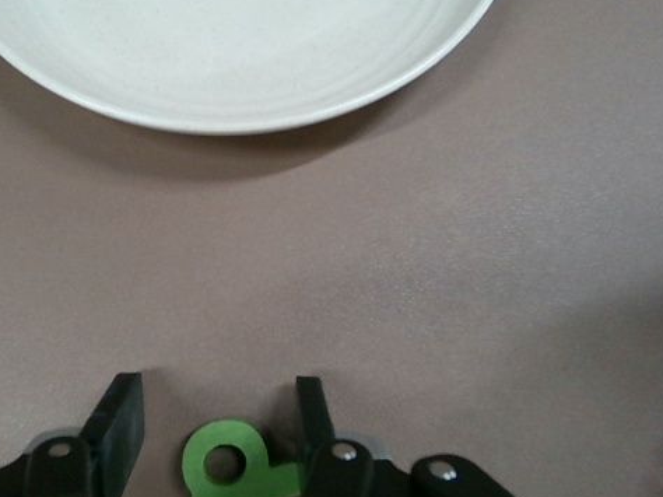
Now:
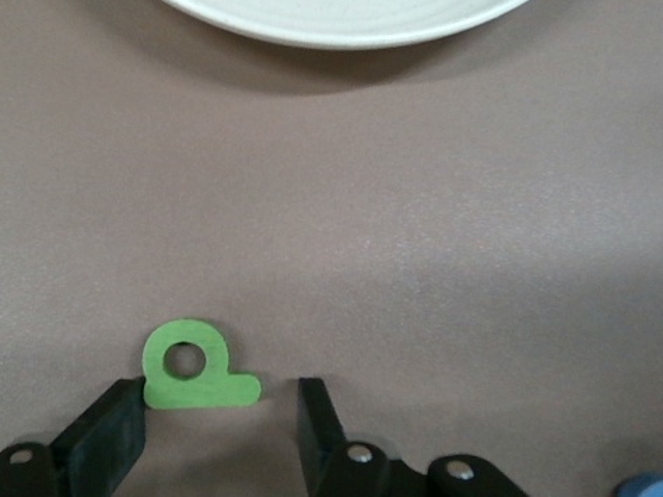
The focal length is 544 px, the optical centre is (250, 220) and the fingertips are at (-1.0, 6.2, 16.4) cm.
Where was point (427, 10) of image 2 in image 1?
[370, 68]
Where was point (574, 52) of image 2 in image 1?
[515, 72]
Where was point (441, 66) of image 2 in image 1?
[396, 114]
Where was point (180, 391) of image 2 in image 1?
out of view
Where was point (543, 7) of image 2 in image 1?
[477, 39]
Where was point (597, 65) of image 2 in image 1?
[539, 79]
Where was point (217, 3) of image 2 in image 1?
[174, 108]
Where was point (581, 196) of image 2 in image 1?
[559, 204]
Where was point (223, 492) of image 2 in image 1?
out of view
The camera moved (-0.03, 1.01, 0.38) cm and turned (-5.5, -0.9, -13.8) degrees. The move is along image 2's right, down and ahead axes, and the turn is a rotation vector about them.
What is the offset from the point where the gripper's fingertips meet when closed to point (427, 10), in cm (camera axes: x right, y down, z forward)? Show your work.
Match in image 1: (370, 68)
Lens distortion: small
With the camera's turn undone = (370, 68) rotated by (5.5, 0.9, 13.8) degrees = (423, 45)
Shift in y = 45 − 10 = 35 px
Pixels from centre = 45 − 220 = -175 px
Depth = (focal length × move down − pixels from centre × move ahead) / shift = (544 × 1.01 − (-175) × 0.38) / 35 = (549.44 − (-66.5)) / 35 = 615.94 / 35 = 17.6 cm
Right of the camera = (x − centre x) × depth / focal length = (427 − 250) × 17.6 / 544 = 5.7 cm
Down from the camera = (y − centre y) × depth / focal length = (10 − 220) × 17.6 / 544 = -6.8 cm
From the fingertips = (right, down, depth) − fingertips = (5.7, -6.8, 17.6) − (-1.0, 6.2, 16.4) = (6.7, -13.0, 1.2) cm
Is that point where the fingertips would close? no
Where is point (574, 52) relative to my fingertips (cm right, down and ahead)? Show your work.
Match in image 1: (515, 72)
Lens distortion: small
With the camera's turn undone = (515, 72) rotated by (5.5, 0.9, 13.8) degrees = (568, 85)
Shift in y = 85 − 52 = 33 px
Pixels from centre = 85 − 220 = -135 px
Depth = (focal length × move down − pixels from centre × move ahead) / shift = (544 × 1.01 − (-135) × 0.38) / 33 = (549.44 − (-51.3)) / 33 = 600.74 / 33 = 18.2 cm
Right of the camera ≈ 11.0 cm
Down from the camera ≈ -5.7 cm
From the fingertips = (right, down, depth) − fingertips = (11.0, -5.7, 18.2) − (-1.0, 6.2, 16.4) = (12.0, -11.9, 1.8) cm
Is that point where the fingertips would close? no
